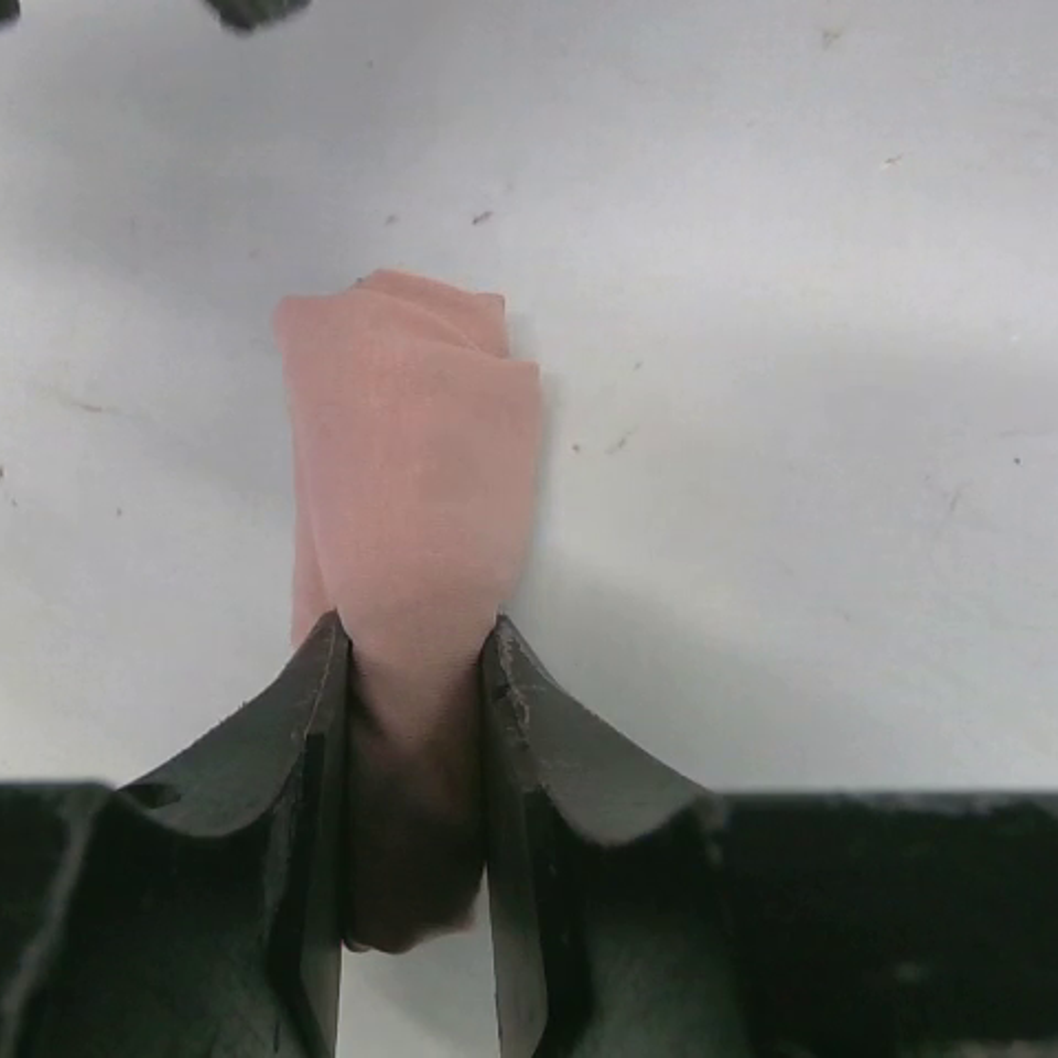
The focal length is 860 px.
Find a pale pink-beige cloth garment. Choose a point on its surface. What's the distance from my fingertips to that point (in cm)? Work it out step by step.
Where the fingertips would meet: at (419, 638), depth: about 14.9 cm
Pale pink-beige cloth garment: at (415, 419), depth: about 12.7 cm
Forward = object depth - fingertip depth = 12.7 - 14.9 = -2.2 cm
Right of the fingertips: about 0.0 cm
Down from the fingertips: about -3.5 cm
Straight-line distance = sqrt(forward^2 + right^2 + down^2) = sqrt((-2.2)^2 + 0.0^2 + (-3.5)^2) = 4.1 cm
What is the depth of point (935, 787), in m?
0.126
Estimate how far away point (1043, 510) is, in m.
0.122
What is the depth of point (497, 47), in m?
0.167
